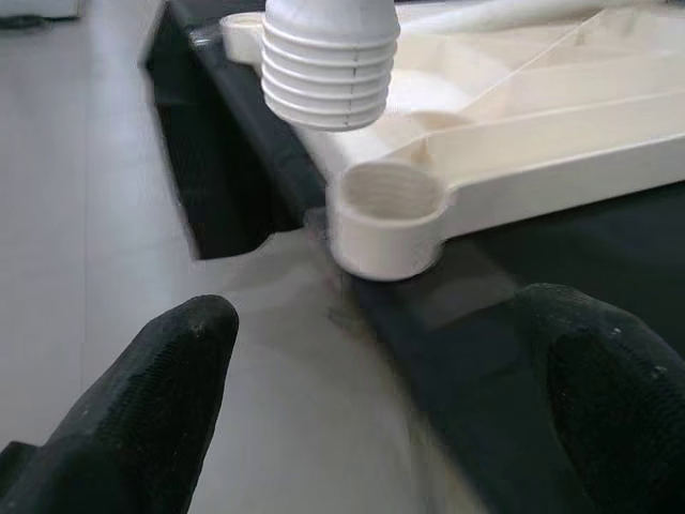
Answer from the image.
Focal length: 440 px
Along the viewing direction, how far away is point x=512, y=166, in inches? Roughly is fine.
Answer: About 9 in from the camera.
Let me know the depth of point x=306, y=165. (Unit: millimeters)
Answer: I'd say 297 mm.
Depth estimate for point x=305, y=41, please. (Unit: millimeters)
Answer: Around 149 mm.
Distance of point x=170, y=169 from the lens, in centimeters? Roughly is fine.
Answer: Around 82 cm.
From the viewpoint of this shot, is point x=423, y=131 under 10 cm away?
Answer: nope
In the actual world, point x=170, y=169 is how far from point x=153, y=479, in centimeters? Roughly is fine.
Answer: I get 84 cm.
